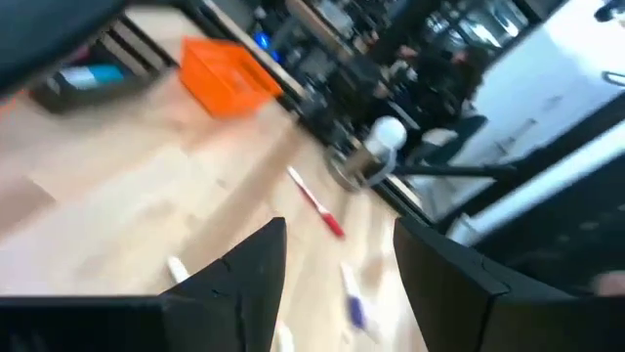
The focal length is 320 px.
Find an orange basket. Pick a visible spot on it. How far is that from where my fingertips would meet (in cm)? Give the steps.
Where the fingertips would meet: at (343, 234), depth ≈ 11.0 cm
Orange basket: at (222, 63), depth ≈ 54.2 cm
Forward = object depth - fingertip depth = 54.2 - 11.0 = 43.2 cm
Right of the fingertips ≈ -16.9 cm
Down from the fingertips ≈ -21.8 cm
Total distance = sqrt(forward^2 + right^2 + down^2) = sqrt(43.2^2 + (-16.9)^2 + (-21.8)^2) = 51.3 cm
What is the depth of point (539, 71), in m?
3.661
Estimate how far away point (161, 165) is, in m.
0.340
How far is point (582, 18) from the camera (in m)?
3.438
